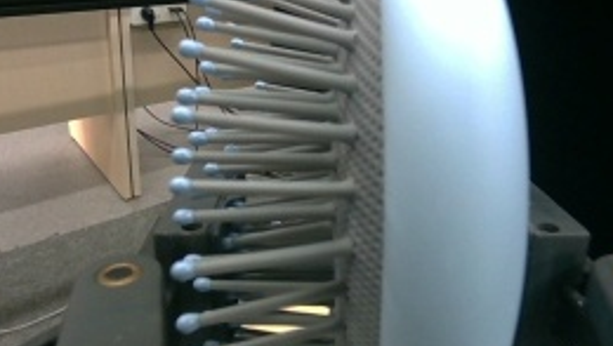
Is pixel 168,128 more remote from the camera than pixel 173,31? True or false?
True.

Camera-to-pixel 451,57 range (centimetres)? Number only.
6.1

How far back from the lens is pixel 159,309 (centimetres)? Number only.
6.7

